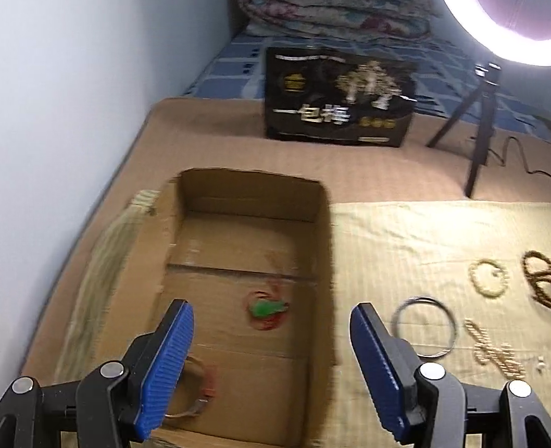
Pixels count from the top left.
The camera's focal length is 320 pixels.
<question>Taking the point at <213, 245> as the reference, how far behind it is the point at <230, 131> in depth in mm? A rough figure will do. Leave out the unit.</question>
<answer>175</answer>
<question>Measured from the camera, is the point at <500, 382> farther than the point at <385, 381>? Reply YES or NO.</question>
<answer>YES</answer>
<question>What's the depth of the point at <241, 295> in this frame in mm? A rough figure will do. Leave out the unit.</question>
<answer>299</answer>
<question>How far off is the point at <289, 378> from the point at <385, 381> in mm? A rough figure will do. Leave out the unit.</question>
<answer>194</answer>
